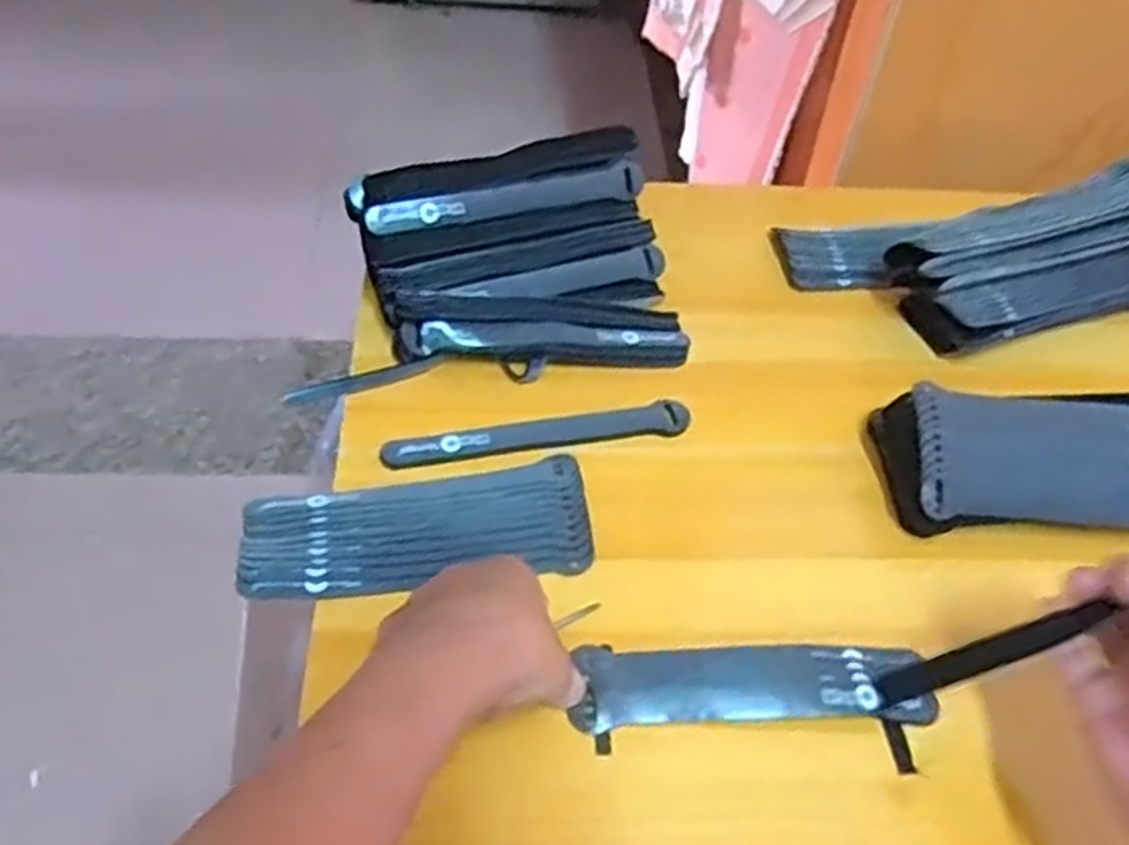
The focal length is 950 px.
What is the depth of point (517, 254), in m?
0.623
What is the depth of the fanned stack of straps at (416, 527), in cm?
56.1
